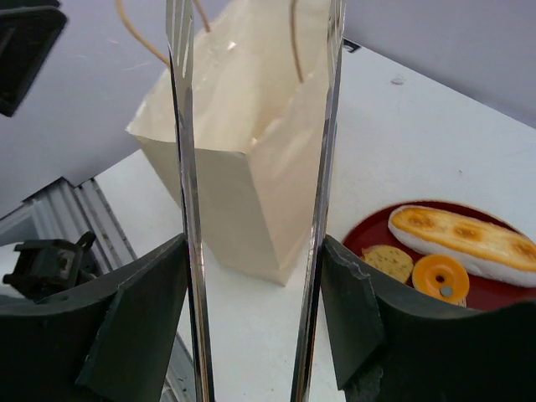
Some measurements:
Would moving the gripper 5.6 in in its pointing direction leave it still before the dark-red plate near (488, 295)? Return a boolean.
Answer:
false
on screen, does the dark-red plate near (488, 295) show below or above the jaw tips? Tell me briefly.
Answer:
In the frame, the dark-red plate near (488, 295) is below the jaw tips.
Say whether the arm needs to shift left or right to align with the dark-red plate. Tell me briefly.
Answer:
The dark-red plate is positioned to the gripper's right.
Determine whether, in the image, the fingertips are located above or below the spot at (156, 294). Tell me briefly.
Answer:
In the image, the fingertips are above the spot at (156, 294).
